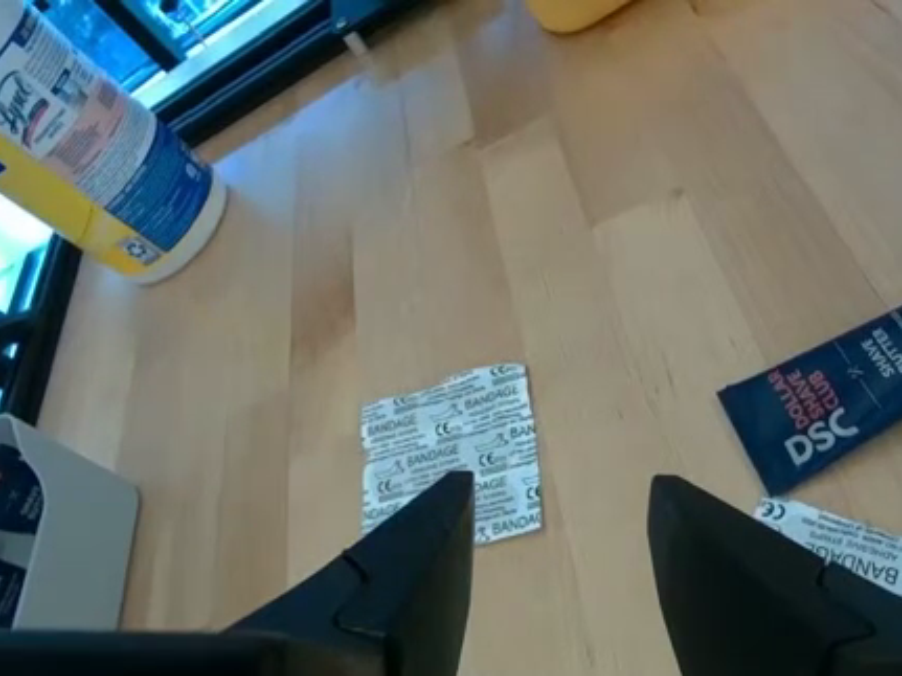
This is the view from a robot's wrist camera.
Pushing the tube leftward: does that bring it nearer the image centre?
Answer:
yes
Which of the tube or the packet at (448, 453) does not have the other one to its left, from the camera's view?
Answer:
the packet
